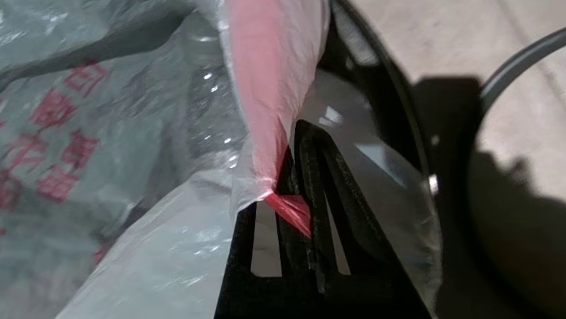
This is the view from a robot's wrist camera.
Prompt: For this image, determine the depth of point (x=451, y=72). No need to be exact. Tell me briefly.
Response: Somewhere near 15 inches.

Prompt: is the camera less than 6 inches away from point (x=518, y=185)
True or false?
Response: false

Prompt: How far does point (x=449, y=96) lie from the point of view of this shot? No need to be exact. Tell me briefly.
Response: I'd say 15 inches.

Prompt: Depth of point (x=508, y=60) from the viewer? No need to be exact. Tell me briefly.
Response: Somewhere near 15 inches.

Prompt: quick q: point (x=499, y=307) under 30 inches from the cam? True or false?
Response: true

Prompt: Say the depth of point (x=405, y=33). No need to be exact. Tell me briefly.
Response: Its depth is about 16 inches.

